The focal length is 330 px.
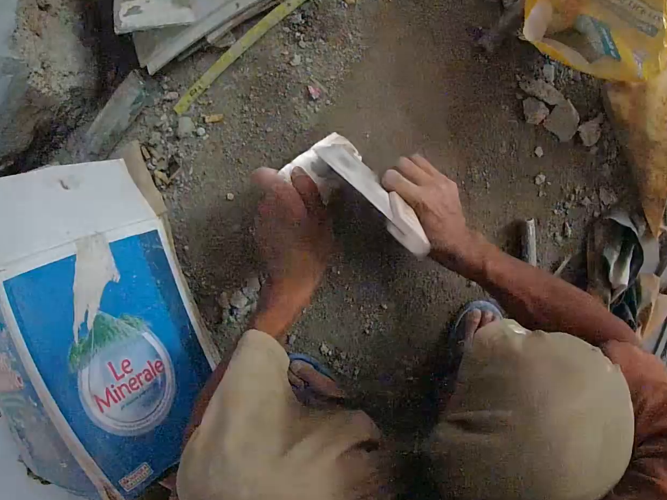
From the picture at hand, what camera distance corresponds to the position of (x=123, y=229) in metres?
0.374

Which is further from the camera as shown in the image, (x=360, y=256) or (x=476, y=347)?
(x=360, y=256)

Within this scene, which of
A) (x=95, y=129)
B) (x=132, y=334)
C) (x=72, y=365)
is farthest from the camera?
(x=95, y=129)

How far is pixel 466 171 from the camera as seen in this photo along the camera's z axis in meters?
0.443

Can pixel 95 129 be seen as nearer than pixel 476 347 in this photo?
No

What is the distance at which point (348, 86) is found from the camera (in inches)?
16.81

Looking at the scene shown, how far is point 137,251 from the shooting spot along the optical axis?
39.3 cm

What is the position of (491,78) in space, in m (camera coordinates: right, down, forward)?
(0.231, -0.251, 0.401)

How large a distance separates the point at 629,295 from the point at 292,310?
1.819ft

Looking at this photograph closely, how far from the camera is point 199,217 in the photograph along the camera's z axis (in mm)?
490

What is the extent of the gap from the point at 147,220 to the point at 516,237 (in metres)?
0.542

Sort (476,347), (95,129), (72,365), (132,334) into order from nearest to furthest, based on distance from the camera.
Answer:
(476,347)
(72,365)
(132,334)
(95,129)

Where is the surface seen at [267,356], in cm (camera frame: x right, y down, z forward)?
(-5.3, 8.6, 25.6)

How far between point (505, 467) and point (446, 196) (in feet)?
0.919

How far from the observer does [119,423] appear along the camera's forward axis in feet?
0.949

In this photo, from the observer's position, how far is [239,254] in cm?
49.8

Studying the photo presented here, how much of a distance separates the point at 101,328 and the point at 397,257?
413mm

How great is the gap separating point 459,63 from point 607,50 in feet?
0.753

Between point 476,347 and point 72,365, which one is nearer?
point 476,347

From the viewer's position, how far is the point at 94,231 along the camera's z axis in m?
0.334

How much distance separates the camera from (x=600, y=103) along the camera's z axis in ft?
1.226

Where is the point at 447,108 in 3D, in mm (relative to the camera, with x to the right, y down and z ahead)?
(162, -201, 424)

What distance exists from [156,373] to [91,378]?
92mm
